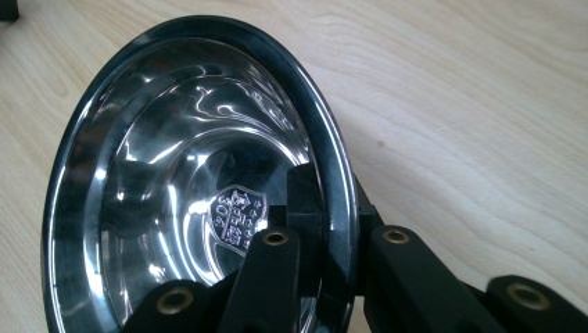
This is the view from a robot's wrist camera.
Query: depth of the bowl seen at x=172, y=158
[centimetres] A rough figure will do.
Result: 17 centimetres
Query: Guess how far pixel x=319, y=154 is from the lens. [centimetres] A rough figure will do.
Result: 8 centimetres
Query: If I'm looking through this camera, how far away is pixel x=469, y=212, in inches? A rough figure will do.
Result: 6 inches
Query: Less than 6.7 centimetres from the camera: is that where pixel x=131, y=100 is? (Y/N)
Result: N
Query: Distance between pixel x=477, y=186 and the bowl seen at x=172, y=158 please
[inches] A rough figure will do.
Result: 7 inches
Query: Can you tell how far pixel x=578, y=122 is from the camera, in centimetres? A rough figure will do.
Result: 16 centimetres
